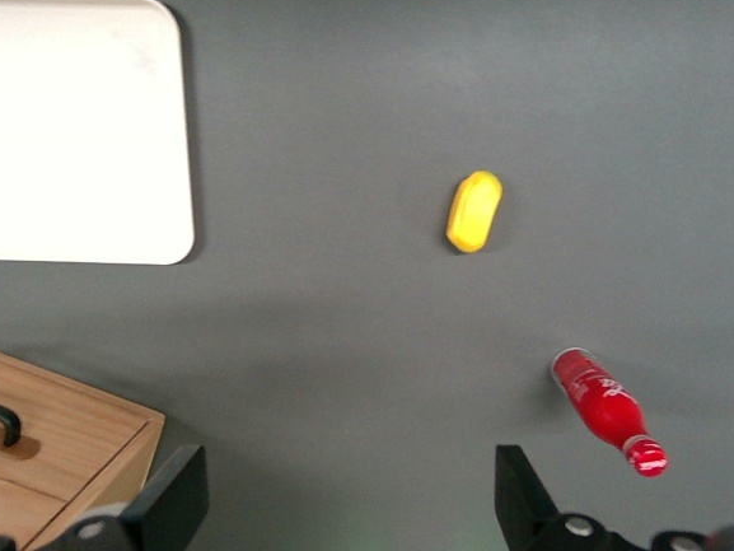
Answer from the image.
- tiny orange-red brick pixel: not in frame
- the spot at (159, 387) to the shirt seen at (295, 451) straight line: can't see any shirt
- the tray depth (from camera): 519 mm
